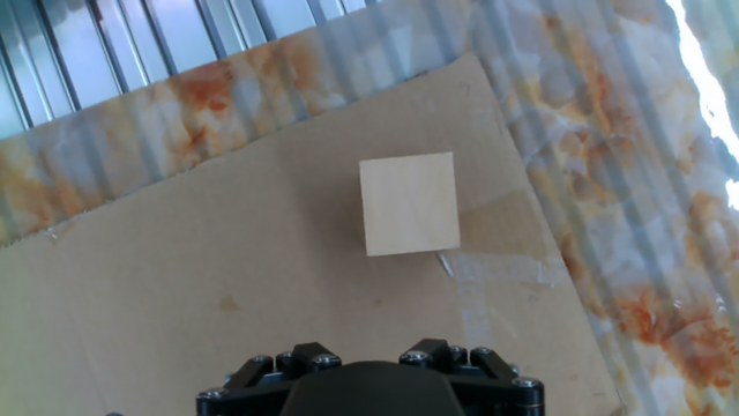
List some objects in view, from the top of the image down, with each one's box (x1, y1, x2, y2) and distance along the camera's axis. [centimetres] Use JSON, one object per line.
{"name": "brown cardboard sheet", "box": [0, 55, 620, 416], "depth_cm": 39.1}
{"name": "wooden cube", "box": [360, 153, 461, 257], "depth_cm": 32.5}

